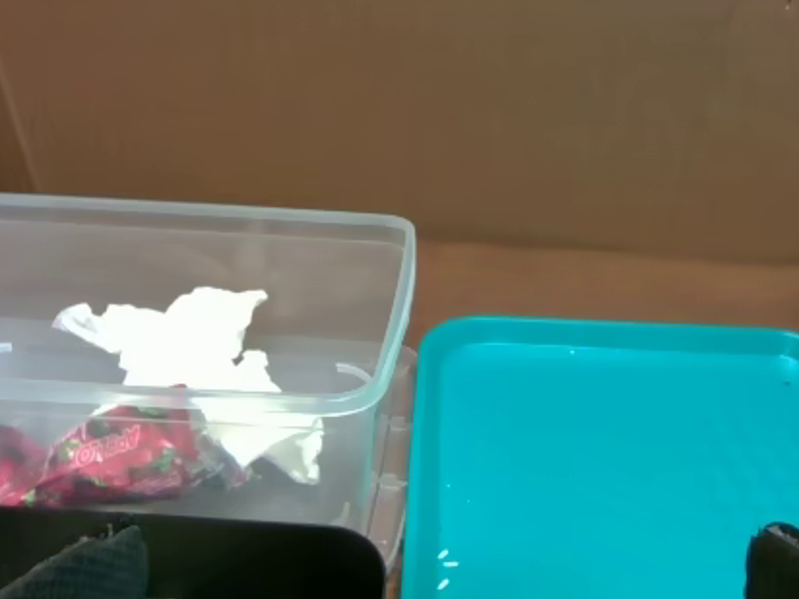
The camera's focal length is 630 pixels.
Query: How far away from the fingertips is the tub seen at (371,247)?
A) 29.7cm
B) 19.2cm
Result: A
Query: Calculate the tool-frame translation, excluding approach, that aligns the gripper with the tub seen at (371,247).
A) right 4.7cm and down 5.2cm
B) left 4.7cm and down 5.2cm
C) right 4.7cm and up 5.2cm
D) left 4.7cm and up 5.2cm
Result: B
